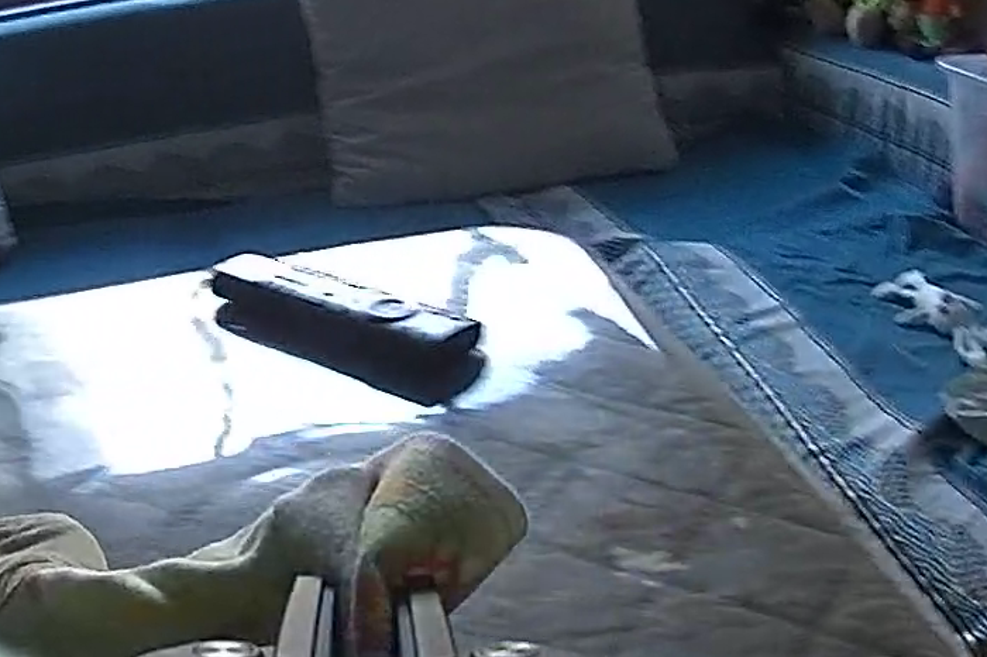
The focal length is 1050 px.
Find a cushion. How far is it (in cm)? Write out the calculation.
Position in the image: (473, 64)
Edges: (319, 81), (642, 37)
Size in the image = √((642 − 319)² + (81 − 37)²) = 326 px
Real size ≈ 58.5 cm
Distance = focal length × real size ÷ size in the image = 1050 × 58.5 ÷ 326 = 188.4 cm
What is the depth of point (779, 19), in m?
1.865
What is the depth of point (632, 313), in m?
0.504
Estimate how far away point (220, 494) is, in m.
0.401
